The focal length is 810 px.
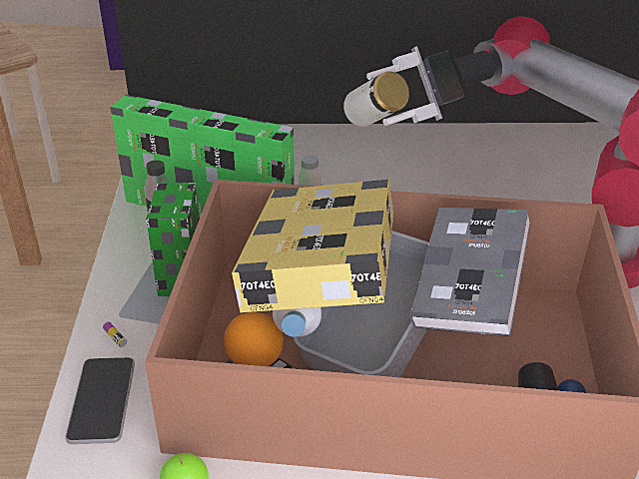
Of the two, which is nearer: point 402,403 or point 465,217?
point 402,403

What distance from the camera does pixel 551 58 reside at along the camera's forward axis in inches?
53.95

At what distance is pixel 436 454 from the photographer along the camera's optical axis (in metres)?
1.006

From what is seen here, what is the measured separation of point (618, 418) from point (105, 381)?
68.7 cm

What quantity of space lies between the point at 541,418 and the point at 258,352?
1.240 feet

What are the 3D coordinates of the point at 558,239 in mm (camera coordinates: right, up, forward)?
(374, -1, 1266)

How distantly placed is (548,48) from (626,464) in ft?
2.407

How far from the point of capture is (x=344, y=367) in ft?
3.561

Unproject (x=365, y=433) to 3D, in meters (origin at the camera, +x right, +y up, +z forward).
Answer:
(0.057, -0.239, 0.996)

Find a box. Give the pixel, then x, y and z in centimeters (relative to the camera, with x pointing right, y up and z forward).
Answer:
(318,248), at (-0.2, -1.2, 102.2)

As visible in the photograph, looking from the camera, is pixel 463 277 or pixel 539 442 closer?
pixel 539 442

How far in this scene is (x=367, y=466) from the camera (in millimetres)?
1035

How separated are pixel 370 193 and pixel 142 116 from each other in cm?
45.8

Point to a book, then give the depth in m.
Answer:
(472,270), 1.094 m

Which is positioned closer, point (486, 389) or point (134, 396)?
point (486, 389)

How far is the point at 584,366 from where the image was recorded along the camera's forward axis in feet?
3.901

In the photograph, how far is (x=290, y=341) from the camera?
122.6cm

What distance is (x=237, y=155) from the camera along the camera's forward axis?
1.365 m

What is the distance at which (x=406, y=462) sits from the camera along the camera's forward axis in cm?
102.2
